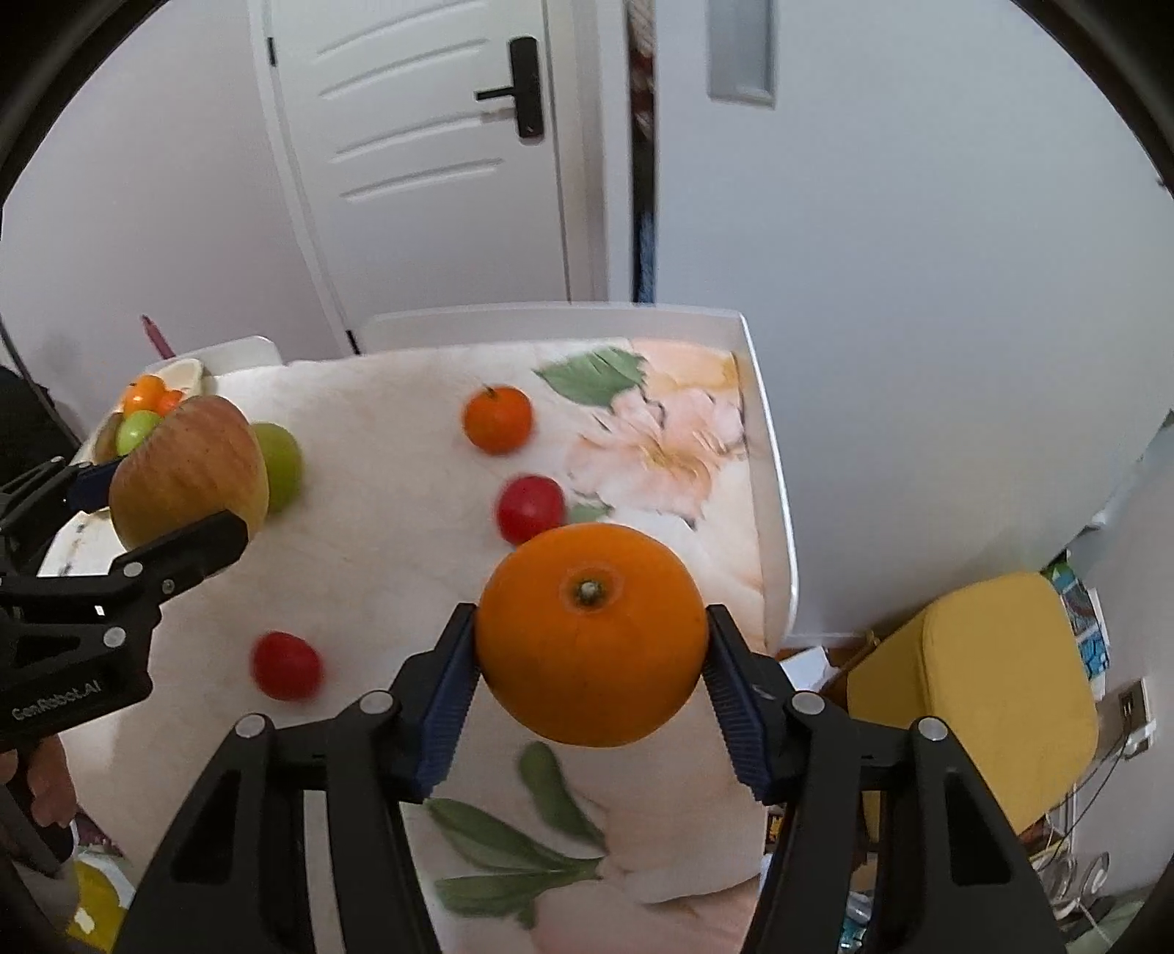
1. Which 3D move takes the large orange at [593, 634] to the green apple at [279, 448], stated as camera left/right, up/down and forward/back distances? In inches, please. A rough figure will do. Positive means right and down and forward.
[-7, -2, +4]
2. If a person carried the large brownish apple at [202, 465] to the green apple at [279, 448], would they be moving it farther from the camera or closer to the camera?
farther
3. If the robot picked up the large brownish apple at [202, 465] and carried it over to the large orange at [593, 634], would it move up or down in the image?
down
4. If the large brownish apple at [202, 465] were picked up and set down at the large orange at [593, 634], which way would it have moved across the image: left or right?
right
5. Is the large orange at [593, 634] narrow enough for the fingers, given they open to 3.7 inches?
Yes.
